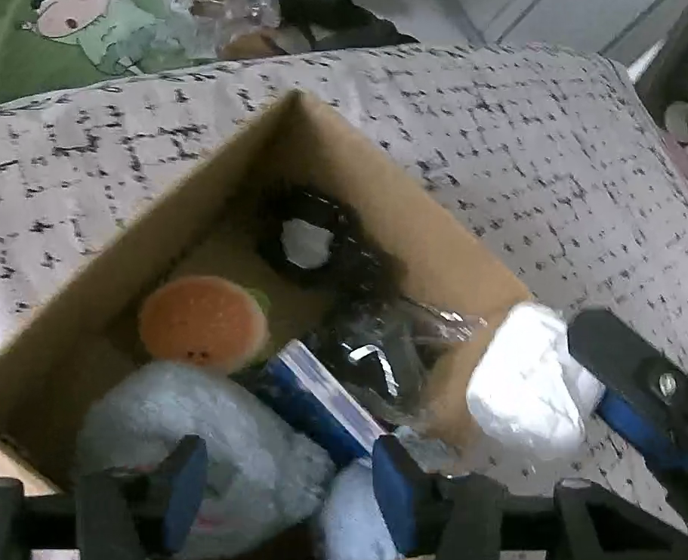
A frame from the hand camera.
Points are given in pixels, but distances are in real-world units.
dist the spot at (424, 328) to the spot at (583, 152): 12.6 in
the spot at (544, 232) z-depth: 16.8 in
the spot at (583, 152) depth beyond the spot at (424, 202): 9.3 in
